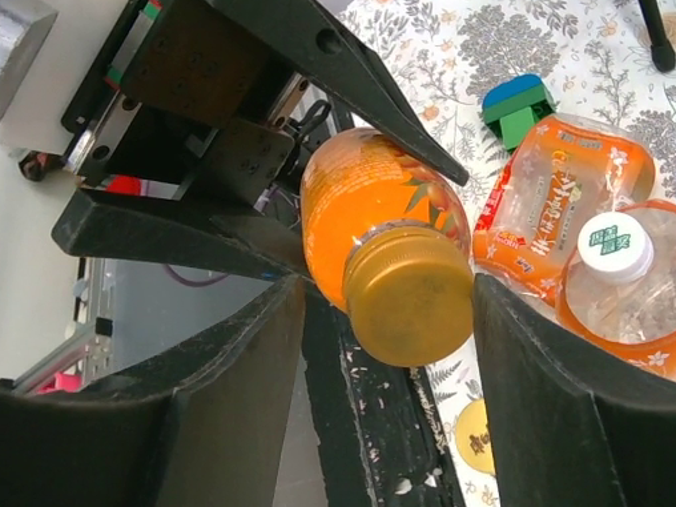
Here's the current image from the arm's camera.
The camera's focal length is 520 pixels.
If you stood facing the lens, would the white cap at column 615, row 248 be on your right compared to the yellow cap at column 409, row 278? No.
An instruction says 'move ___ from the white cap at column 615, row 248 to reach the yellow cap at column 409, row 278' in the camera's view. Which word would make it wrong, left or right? Right.
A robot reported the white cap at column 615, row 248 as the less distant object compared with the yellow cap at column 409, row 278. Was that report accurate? No.
